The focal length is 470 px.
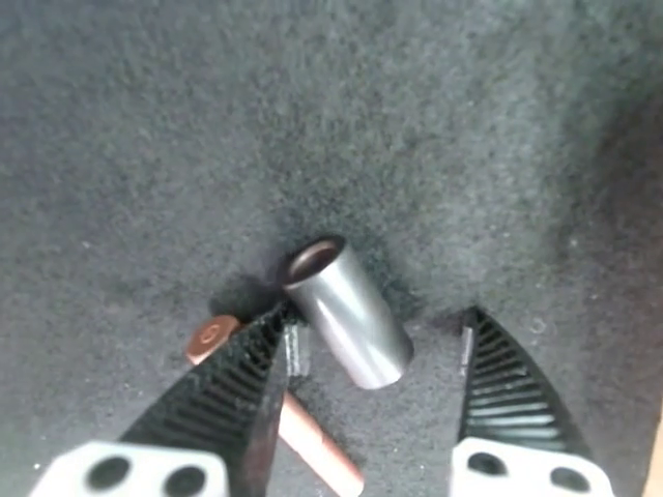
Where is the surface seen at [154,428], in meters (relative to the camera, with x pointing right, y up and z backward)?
(-0.031, -0.033, -0.085)

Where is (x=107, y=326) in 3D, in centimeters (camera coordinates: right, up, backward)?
(-7.0, -2.7, -15.0)

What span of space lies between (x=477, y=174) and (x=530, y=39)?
0.033 m

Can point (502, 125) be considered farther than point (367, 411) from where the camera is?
No

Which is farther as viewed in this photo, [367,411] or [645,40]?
[367,411]

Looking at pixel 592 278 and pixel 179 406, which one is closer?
pixel 179 406

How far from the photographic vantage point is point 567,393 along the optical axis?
0.510 ft

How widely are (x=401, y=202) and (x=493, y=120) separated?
30 mm

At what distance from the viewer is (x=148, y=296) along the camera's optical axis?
144 millimetres

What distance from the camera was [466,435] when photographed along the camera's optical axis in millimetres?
86

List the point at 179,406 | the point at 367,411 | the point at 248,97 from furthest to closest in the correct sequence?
the point at 367,411 > the point at 248,97 > the point at 179,406

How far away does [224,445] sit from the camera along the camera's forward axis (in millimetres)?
84

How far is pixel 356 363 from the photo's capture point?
132 millimetres

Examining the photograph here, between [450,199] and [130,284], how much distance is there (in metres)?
0.097

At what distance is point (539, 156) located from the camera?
4.74 inches

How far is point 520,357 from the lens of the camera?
10.3 centimetres

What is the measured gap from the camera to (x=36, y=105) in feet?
0.390

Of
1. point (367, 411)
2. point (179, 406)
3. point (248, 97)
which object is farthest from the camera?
point (367, 411)

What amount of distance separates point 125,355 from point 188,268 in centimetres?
4.2

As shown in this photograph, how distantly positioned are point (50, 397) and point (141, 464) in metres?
0.113

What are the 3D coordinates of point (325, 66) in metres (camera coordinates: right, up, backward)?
(0.000, 0.041, -0.112)

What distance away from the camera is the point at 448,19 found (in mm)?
107
